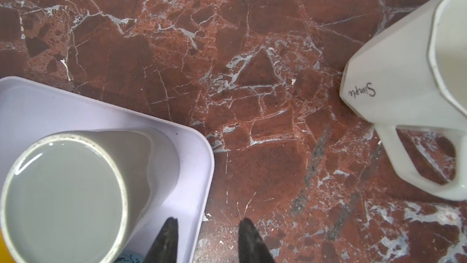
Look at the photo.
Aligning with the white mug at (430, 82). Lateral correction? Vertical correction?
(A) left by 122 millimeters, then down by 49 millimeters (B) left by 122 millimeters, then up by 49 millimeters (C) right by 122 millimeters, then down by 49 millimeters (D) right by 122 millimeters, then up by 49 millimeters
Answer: D
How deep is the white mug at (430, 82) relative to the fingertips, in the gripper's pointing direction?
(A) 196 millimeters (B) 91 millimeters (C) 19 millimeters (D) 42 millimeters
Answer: D
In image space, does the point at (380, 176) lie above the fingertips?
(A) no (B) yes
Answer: B
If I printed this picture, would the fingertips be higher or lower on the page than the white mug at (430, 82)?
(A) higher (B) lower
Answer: B
